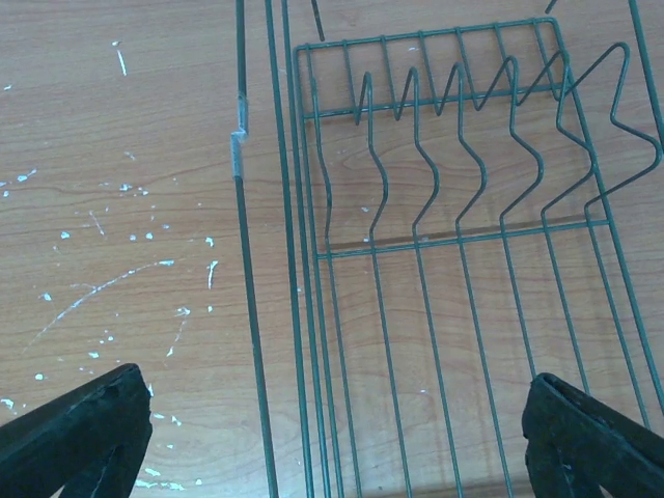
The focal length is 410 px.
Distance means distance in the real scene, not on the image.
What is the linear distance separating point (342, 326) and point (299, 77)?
0.195 m

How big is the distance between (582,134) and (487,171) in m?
0.080

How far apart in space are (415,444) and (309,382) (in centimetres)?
8.1

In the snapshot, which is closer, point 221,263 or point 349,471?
point 349,471

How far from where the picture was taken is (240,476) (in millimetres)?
267

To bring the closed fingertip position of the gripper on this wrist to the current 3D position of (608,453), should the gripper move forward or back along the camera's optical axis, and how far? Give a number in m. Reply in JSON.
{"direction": "back", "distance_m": 0.029}

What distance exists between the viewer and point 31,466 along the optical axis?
6.1cm

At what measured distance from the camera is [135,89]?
0.320 meters

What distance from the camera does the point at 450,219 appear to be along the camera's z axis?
0.969 ft

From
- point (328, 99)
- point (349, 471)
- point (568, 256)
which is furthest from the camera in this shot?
point (328, 99)

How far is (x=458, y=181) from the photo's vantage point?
30.0 cm

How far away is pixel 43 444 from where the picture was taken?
0.063 meters

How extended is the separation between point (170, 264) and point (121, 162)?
0.090 meters

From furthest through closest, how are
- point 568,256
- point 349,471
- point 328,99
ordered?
point 328,99 > point 568,256 > point 349,471

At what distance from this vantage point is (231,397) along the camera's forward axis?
27.7cm

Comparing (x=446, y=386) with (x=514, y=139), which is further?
(x=514, y=139)

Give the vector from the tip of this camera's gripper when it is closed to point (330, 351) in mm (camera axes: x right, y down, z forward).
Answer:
(-2, 39, 185)

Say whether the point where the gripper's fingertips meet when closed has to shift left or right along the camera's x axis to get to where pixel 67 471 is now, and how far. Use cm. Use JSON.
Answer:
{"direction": "left", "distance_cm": 4.7}

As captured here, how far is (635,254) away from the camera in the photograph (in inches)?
11.30

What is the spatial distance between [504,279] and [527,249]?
0.028m

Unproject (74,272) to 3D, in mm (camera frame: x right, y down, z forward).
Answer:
(-189, 19, 295)

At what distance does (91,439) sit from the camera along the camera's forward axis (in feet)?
0.245

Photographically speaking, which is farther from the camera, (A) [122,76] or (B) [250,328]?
(A) [122,76]

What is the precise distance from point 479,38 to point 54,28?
0.348m

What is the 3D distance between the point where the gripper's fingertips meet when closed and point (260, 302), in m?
0.199

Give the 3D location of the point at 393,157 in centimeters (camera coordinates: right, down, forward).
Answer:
(4.7, -6.7, 30.5)

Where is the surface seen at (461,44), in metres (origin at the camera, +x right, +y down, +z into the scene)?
(0.103, -0.161, 0.319)
